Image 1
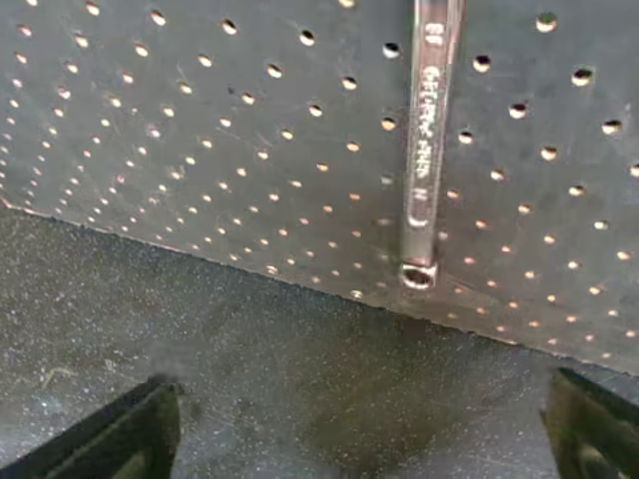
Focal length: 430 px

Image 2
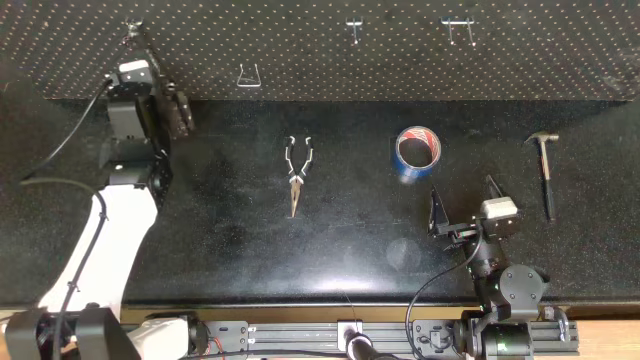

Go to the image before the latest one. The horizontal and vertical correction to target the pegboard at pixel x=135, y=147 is 11.1 cm to the left and 2.4 cm up.
